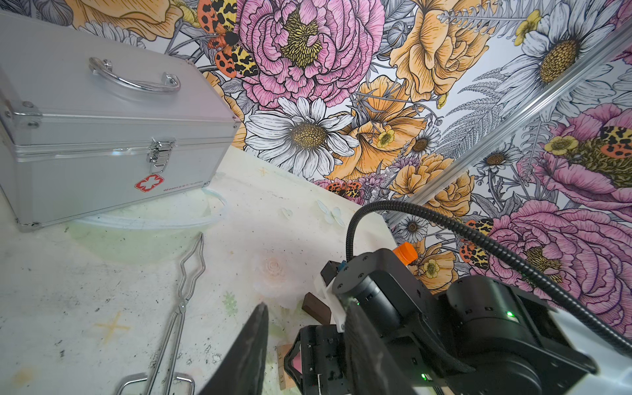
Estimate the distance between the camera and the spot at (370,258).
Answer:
0.218 m.
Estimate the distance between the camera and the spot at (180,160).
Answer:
0.348 m.
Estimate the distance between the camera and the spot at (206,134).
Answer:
0.348 m.
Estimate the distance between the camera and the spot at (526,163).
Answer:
0.692 m.
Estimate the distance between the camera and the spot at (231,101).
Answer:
0.548 m.
